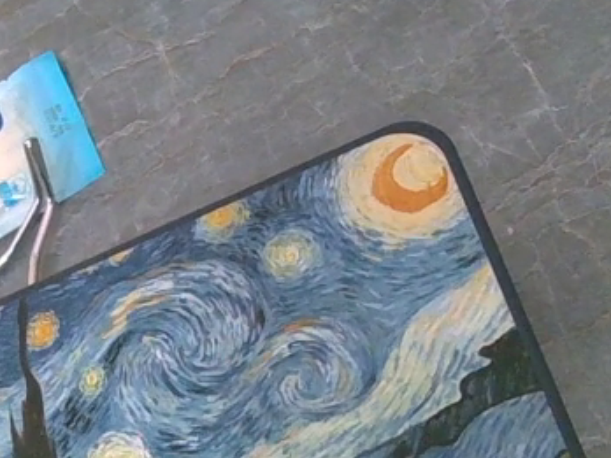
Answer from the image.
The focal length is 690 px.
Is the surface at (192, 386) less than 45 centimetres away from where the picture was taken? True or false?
True.
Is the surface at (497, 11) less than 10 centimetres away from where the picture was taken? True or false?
False.
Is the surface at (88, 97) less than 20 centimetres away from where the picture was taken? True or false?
False.
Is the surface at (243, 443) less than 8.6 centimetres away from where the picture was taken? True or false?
False.
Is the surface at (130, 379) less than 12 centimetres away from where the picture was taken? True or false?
False.
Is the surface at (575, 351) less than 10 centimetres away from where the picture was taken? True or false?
False.
